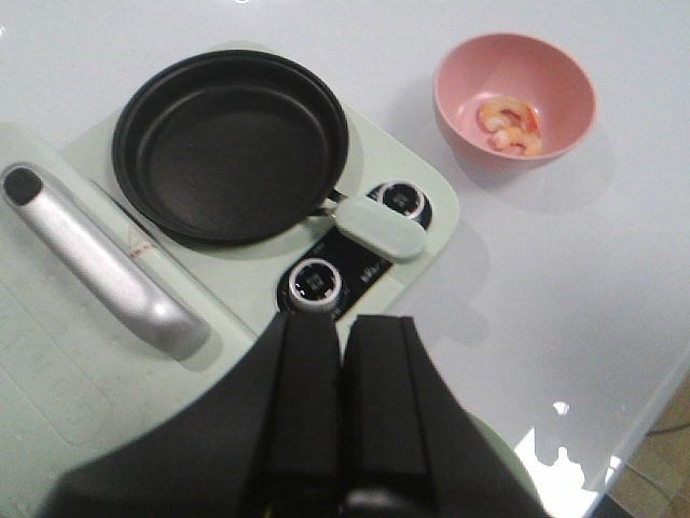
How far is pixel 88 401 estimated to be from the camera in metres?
0.27

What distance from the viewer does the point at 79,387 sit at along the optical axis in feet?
0.90

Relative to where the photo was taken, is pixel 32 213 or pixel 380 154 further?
pixel 380 154

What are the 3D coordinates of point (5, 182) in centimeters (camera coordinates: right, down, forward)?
(-17.4, -2.7, 27.3)

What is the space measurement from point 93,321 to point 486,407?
0.27m

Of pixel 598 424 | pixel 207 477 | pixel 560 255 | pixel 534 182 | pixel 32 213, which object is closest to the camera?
pixel 207 477

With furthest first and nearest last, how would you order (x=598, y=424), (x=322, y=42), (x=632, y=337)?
(x=322, y=42)
(x=632, y=337)
(x=598, y=424)

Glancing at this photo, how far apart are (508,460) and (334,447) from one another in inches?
12.41

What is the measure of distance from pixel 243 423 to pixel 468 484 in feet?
0.10

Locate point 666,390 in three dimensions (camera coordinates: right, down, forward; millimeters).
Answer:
(237, 115, 394)

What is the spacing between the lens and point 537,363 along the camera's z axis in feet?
1.31

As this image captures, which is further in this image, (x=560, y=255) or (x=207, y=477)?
(x=560, y=255)

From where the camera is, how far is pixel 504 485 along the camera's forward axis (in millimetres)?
68

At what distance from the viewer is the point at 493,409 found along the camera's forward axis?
0.38 metres

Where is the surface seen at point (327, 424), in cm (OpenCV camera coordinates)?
(-0.3, 2.9, 8.0)

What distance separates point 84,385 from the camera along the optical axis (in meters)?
0.28

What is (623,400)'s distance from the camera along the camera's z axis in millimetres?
389

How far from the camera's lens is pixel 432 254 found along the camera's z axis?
369mm

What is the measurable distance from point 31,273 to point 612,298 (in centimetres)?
40.8

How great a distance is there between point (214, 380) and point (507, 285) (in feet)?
0.83

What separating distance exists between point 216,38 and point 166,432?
0.52m

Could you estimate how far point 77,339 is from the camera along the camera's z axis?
283 mm
